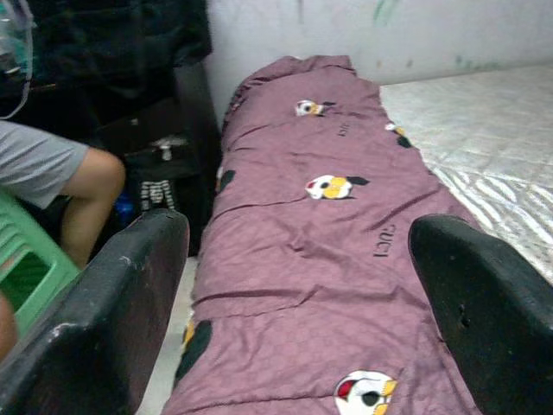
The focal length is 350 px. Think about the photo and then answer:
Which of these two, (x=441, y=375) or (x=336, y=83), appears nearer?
(x=441, y=375)

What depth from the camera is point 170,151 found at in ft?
3.764

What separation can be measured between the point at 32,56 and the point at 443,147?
116.9cm

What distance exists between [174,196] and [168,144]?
168mm

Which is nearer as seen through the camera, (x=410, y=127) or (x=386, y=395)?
(x=386, y=395)

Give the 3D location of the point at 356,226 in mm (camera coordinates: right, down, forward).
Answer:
(138, 32, 641)

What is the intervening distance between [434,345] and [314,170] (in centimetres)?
51.8

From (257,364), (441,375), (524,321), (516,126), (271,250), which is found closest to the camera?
(524,321)

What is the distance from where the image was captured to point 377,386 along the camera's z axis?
37.9 centimetres

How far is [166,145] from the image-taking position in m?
1.136

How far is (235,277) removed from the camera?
579 mm

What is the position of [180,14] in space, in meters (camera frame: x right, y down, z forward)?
(-0.265, -0.512, 0.925)

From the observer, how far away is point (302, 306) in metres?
0.503

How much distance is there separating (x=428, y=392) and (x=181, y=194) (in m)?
0.973

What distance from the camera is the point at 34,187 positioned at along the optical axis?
82.8 cm

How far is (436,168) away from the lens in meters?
0.815

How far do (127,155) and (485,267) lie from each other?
47.37 inches

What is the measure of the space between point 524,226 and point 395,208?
0.217 metres

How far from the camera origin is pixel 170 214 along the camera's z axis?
9.1 centimetres

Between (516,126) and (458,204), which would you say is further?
(516,126)

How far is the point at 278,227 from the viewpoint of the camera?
0.671m

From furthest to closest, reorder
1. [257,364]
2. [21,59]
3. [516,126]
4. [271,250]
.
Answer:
[21,59]
[516,126]
[271,250]
[257,364]

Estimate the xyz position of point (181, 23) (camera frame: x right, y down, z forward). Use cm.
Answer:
(-26.4, -49.5, 94.0)
